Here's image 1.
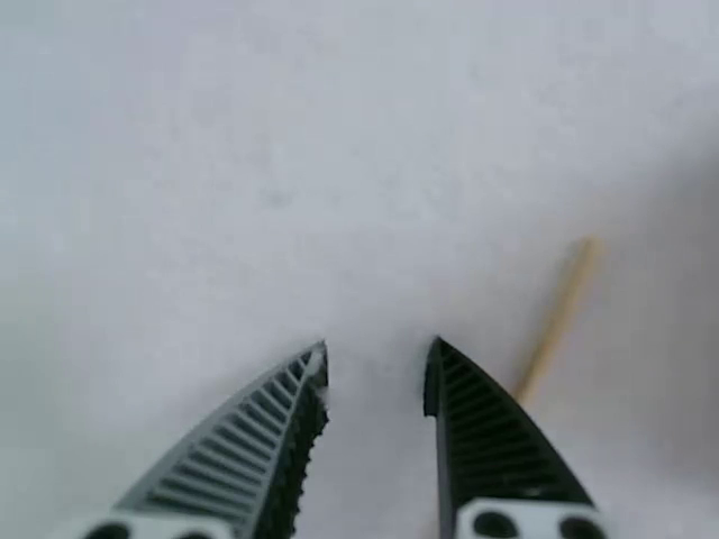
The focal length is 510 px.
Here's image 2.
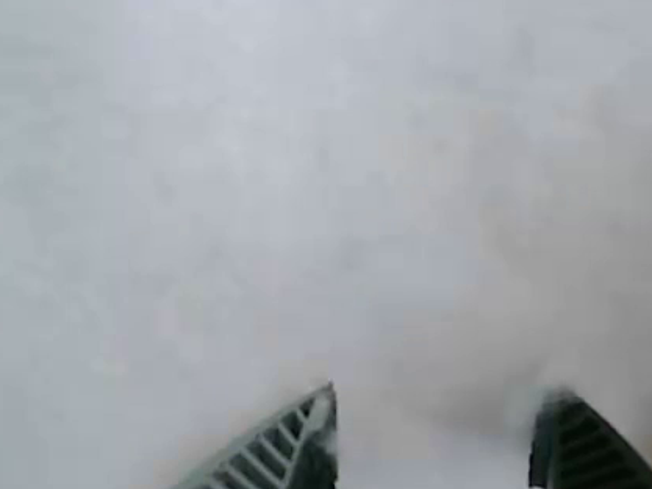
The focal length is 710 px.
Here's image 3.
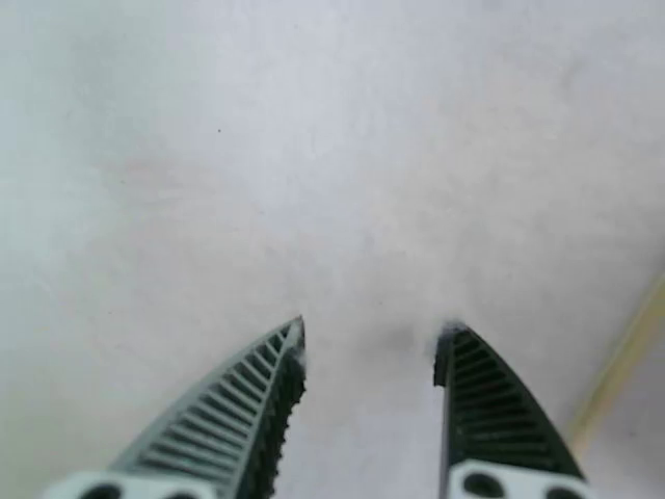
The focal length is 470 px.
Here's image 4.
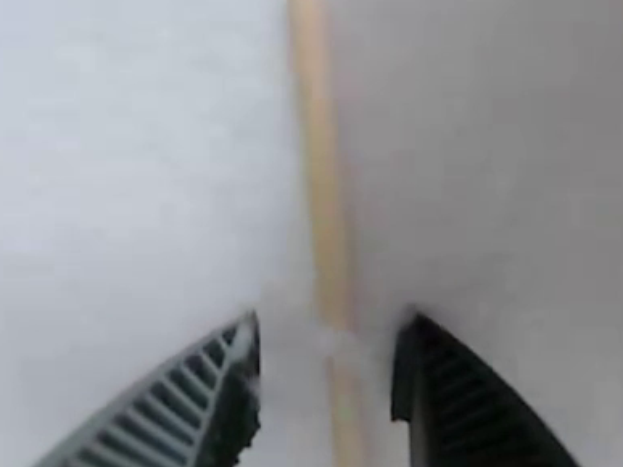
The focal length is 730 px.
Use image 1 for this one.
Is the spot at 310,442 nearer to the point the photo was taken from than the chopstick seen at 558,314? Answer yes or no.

yes

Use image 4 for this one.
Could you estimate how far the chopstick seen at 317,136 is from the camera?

12.4 cm

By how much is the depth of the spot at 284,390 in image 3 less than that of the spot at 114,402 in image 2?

2.1 cm

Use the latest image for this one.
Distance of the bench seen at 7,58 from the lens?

11.9 cm

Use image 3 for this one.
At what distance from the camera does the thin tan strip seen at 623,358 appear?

12.4 cm

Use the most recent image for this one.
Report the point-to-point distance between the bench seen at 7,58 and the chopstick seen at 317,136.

5.3 cm

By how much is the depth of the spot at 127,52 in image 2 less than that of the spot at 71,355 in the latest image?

2.6 cm

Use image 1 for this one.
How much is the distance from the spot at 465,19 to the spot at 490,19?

0.6 cm

